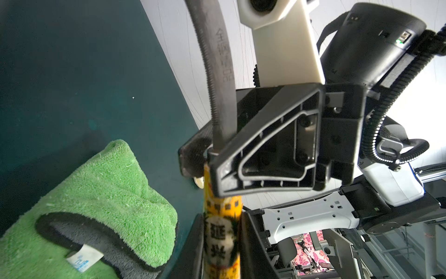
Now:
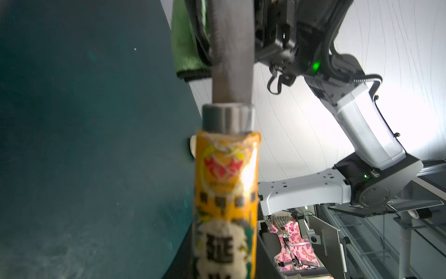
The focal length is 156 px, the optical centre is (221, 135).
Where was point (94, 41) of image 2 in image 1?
[94, 108]
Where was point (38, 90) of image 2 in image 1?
[45, 180]
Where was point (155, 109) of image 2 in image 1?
[156, 150]
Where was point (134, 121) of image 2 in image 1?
hidden
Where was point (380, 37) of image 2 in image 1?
hidden
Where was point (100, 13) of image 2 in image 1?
[98, 76]
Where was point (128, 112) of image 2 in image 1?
hidden
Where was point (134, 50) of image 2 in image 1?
[132, 98]
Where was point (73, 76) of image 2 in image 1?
[76, 151]
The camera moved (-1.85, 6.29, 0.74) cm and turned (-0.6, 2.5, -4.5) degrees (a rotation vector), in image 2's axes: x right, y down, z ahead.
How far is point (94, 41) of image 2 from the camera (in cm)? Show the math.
In image 1: (94, 108)
Lens distortion: small, but non-square pixels can throw off triangulation
Depth ≈ 20.6 cm
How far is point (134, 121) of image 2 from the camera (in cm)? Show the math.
In image 1: hidden, so can't triangulate
Depth ≈ 24.3 cm
